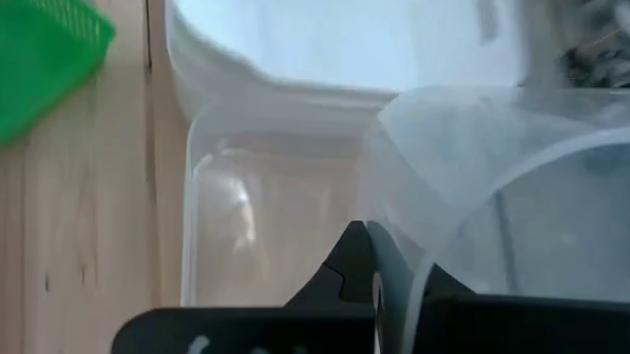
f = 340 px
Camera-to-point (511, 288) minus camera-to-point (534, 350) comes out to 12.4cm.
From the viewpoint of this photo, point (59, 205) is 33.1cm away.
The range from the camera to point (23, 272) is 31.0cm.
